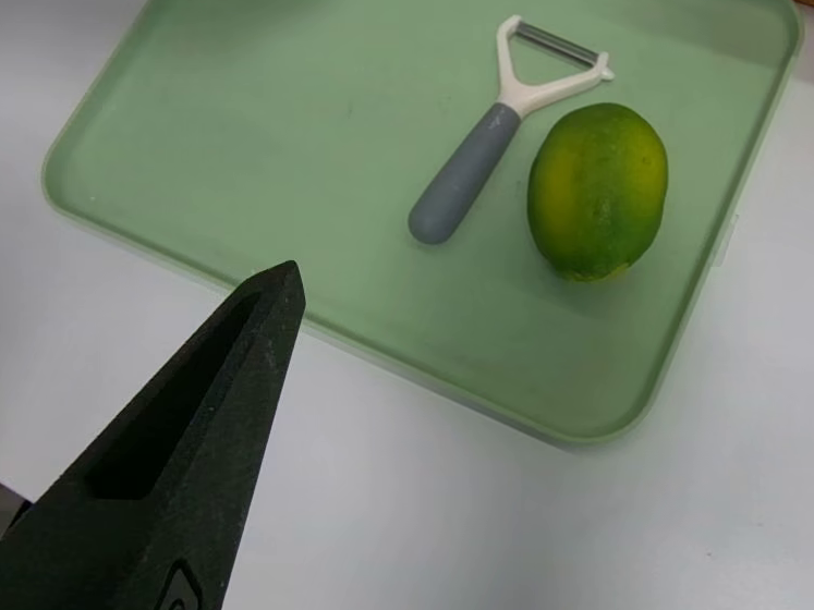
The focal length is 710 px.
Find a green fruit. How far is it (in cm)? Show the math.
Location: (597, 186)
Opposite edges: (583, 281), (610, 104)
Size in the image = sqrt((610 - 583)^2 + (281 - 104)^2) = 179 px
True size: about 8.1 cm
Distance from the camera = focal length * true size / size in the image = 710 * 8.1 / 179 = 32.1 cm
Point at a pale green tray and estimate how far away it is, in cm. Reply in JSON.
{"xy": [292, 90], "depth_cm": 41.8}
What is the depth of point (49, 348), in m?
0.394
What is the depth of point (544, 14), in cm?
40.7
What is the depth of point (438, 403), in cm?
35.0
